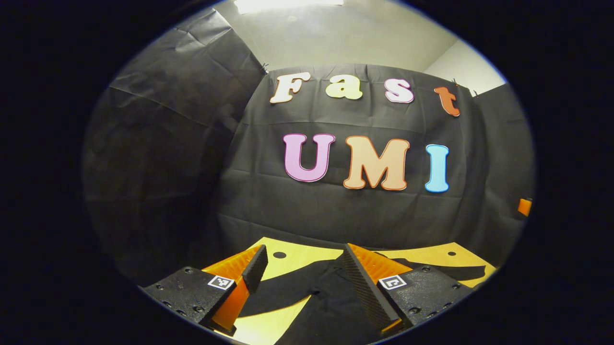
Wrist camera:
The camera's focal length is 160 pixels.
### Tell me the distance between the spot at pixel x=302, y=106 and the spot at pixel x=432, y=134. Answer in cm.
about 81.5 cm

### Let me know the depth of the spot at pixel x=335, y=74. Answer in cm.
about 83.5 cm

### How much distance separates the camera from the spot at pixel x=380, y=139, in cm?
about 70.7 cm

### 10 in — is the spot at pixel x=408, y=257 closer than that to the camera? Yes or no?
no

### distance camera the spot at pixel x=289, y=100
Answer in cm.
about 90.5 cm

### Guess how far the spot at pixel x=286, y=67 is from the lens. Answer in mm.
about 1027 mm

